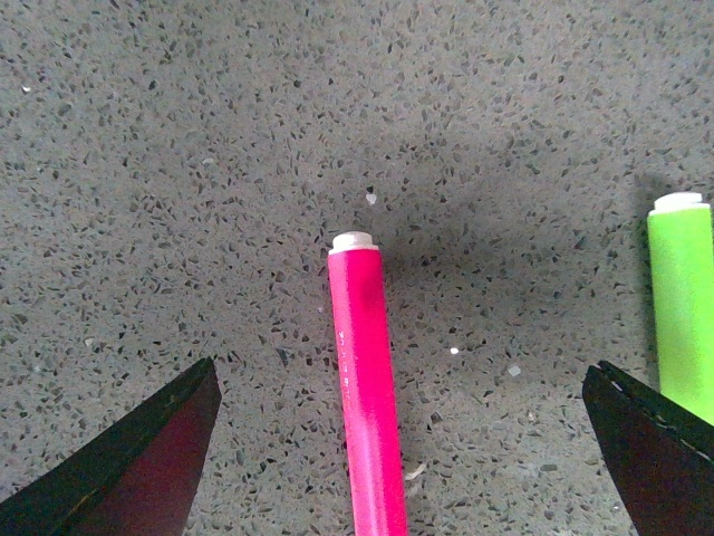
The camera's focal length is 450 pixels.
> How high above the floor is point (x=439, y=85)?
0.0 cm.
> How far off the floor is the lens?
13.7 cm.
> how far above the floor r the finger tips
3.5 cm.
